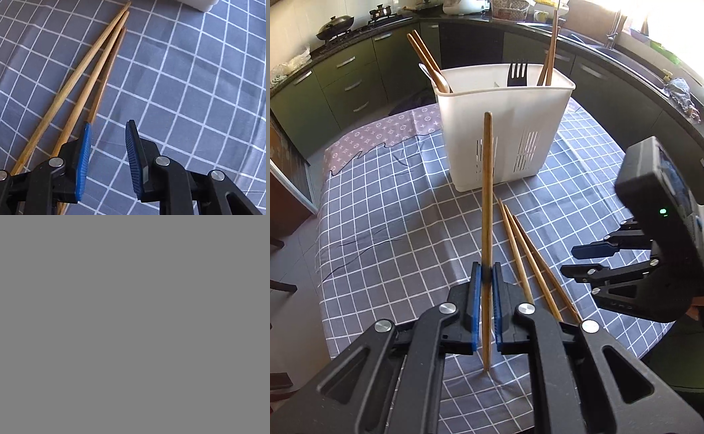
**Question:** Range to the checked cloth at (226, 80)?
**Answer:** Approx. 153 mm.

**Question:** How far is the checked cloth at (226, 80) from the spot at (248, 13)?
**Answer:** Approx. 92 mm.

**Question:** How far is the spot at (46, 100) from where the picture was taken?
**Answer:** Approx. 158 mm.

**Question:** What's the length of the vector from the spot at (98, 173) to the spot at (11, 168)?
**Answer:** Approx. 94 mm.

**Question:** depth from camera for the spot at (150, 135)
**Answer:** Approx. 152 mm.

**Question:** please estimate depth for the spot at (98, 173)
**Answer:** Approx. 150 mm.

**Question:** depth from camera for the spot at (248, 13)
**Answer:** Approx. 158 mm.

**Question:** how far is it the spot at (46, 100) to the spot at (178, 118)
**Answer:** Approx. 120 mm.

